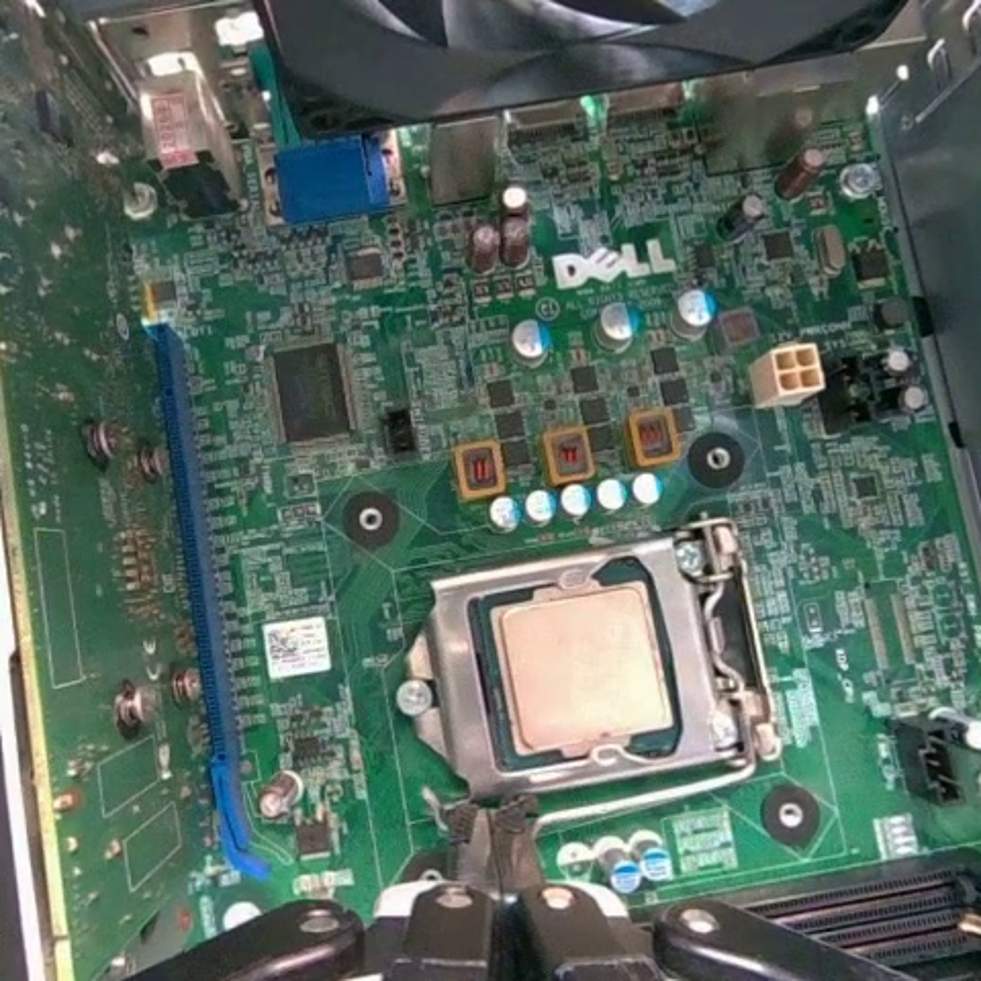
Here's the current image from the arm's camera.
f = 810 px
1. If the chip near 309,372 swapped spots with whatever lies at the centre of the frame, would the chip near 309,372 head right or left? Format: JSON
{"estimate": "right"}
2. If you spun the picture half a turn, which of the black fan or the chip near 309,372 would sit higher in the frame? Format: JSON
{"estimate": "the chip"}
